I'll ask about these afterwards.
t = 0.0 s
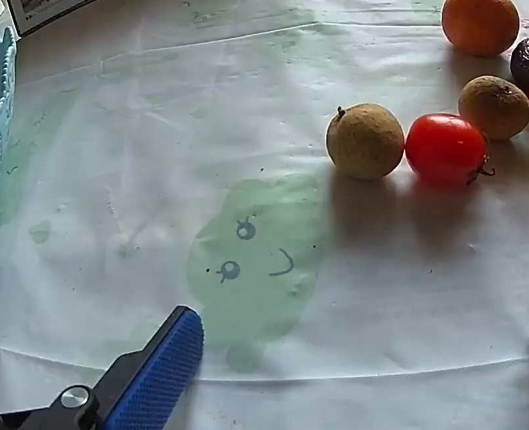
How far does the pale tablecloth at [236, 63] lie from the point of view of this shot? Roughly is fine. 194 mm from the camera.
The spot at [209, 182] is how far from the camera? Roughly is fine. Somewhere near 153 mm.
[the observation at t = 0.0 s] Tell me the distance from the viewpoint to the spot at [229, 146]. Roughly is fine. About 161 mm.
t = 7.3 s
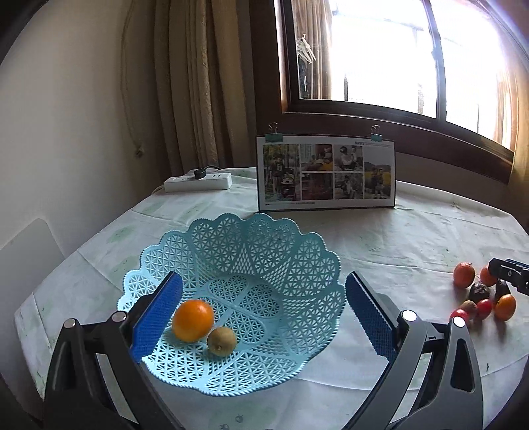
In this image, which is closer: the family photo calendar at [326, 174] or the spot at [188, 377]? The spot at [188, 377] is closest.
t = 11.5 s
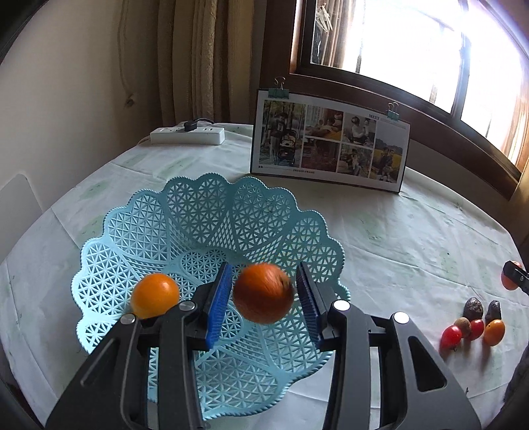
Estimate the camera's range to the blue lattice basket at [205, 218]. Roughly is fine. The blue lattice basket at [205, 218] sits about 217 mm away.
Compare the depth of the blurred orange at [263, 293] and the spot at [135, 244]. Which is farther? I think the spot at [135, 244].
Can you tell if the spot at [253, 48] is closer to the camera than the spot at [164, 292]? Nope.
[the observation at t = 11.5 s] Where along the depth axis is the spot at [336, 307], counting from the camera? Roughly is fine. Looks like 73 mm.
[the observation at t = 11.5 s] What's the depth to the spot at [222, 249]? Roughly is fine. Looks like 209 mm.
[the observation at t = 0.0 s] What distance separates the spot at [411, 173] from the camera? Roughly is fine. I'd estimate 136 mm.
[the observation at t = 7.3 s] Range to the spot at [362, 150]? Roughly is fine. That's 352 mm.
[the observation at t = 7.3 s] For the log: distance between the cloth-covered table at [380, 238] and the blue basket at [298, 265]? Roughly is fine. About 165 mm, straight-line.
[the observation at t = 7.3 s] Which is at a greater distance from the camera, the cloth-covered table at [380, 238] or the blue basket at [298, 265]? The cloth-covered table.
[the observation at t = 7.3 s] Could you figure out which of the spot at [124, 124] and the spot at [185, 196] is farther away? The spot at [124, 124] is more distant.
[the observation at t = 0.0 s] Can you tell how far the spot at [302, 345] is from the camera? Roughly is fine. Depth: 113 mm.
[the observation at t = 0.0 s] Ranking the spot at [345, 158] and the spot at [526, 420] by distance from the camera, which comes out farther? The spot at [345, 158], by depth.
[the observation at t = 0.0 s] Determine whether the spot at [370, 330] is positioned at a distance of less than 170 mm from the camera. Yep.
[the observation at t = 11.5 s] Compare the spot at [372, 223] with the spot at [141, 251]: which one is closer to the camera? The spot at [141, 251] is closer.
